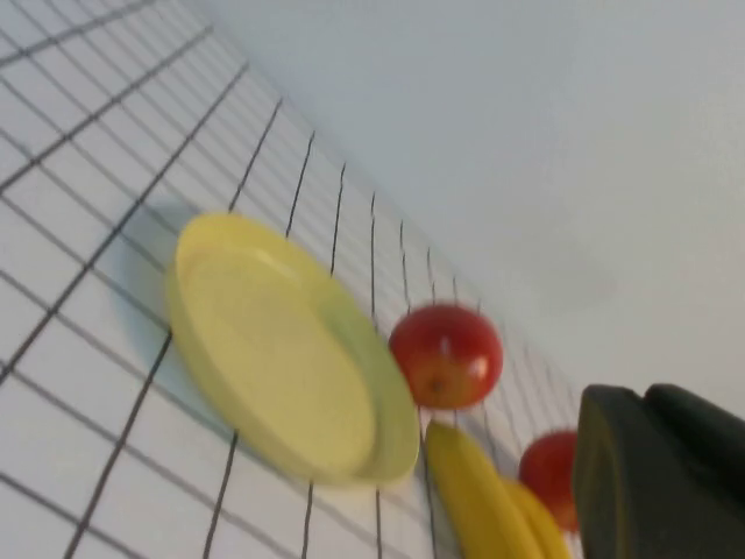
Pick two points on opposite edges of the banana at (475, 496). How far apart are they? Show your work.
Real size ~ 3.6 cm
Edge pixels: (448, 512), (501, 483)
Size in the image = sqrt((501 - 448)**2 + (512 - 483)**2) = 60 px
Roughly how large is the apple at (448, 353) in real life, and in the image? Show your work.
Real size ~ 7.0 cm
Edge pixels: (426, 307), (473, 403)
Size in the image = sqrt((473 - 426)**2 + (403 - 307)**2) = 107 px
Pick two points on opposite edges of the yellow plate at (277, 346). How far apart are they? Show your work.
Real size ~ 16.7 cm
Edge pixels: (183, 232), (389, 480)
Size in the image = sqrt((389 - 183)**2 + (480 - 232)**2) = 322 px
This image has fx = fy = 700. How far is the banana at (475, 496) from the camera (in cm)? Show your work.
Distance = focal length * real size / size in the image = 700 * 3.6 / 60 = 42.0 cm
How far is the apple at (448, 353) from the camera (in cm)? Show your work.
Distance = focal length * real size / size in the image = 700 * 7.0 / 107 = 45.8 cm
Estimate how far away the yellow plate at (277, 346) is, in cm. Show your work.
Distance = focal length * real size / size in the image = 700 * 16.7 / 322 = 36.3 cm
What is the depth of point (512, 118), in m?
0.734
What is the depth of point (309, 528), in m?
0.315
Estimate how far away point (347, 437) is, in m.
0.385
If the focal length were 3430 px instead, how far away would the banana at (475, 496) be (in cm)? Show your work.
Distance = focal length * real size / size in the image = 3430 * 3.6 / 60 = 205.8 cm
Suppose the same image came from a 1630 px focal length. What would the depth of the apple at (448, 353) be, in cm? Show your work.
Distance = focal length * real size / size in the image = 1630 * 7.0 / 107 = 106.6 cm
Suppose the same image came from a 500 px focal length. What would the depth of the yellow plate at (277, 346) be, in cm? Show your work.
Distance = focal length * real size / size in the image = 500 * 16.7 / 322 = 25.9 cm
